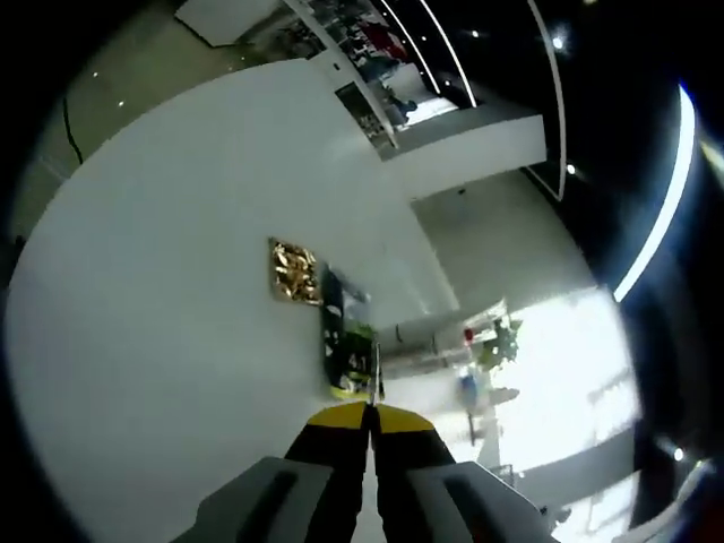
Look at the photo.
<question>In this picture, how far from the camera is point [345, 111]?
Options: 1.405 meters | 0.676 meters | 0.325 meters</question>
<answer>0.676 meters</answer>
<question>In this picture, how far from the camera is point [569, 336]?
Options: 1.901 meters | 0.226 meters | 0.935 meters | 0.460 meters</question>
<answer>1.901 meters</answer>
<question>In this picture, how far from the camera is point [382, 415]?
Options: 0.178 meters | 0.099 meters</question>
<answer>0.099 meters</answer>
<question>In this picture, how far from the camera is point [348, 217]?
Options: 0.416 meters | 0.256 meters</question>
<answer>0.416 meters</answer>
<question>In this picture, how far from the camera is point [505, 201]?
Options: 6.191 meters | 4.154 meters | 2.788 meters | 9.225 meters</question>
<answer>2.788 meters</answer>
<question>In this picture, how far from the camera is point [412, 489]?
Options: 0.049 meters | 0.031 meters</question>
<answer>0.049 meters</answer>
